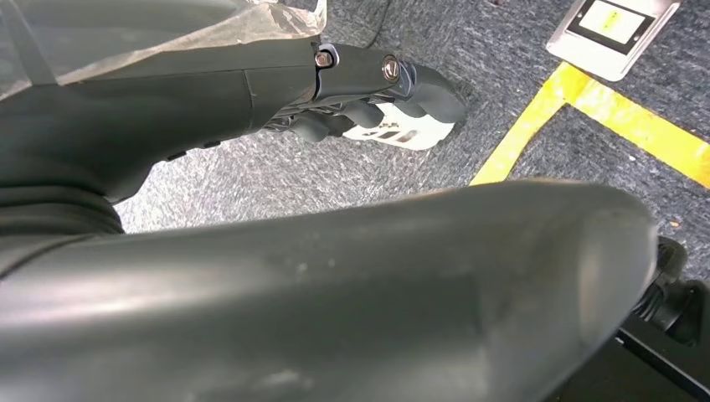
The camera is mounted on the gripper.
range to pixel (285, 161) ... 93.1 cm
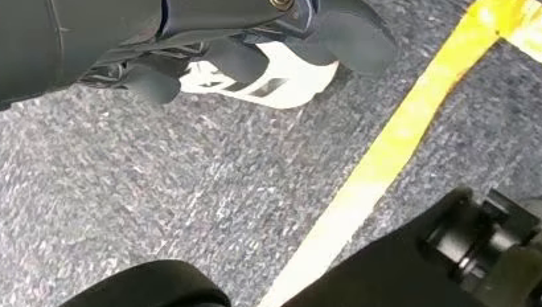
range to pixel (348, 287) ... 18.5 cm
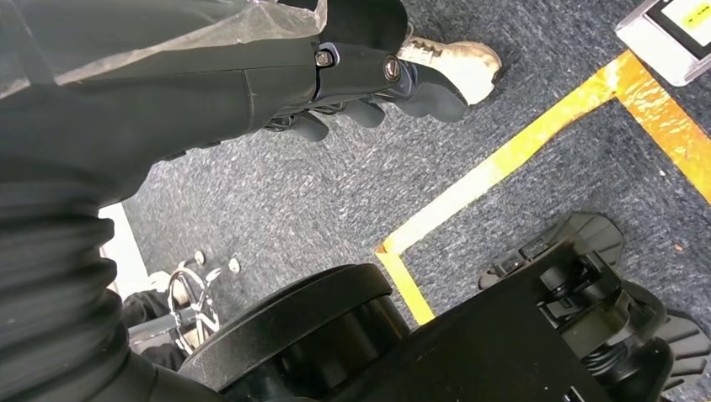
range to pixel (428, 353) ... 15.0 cm
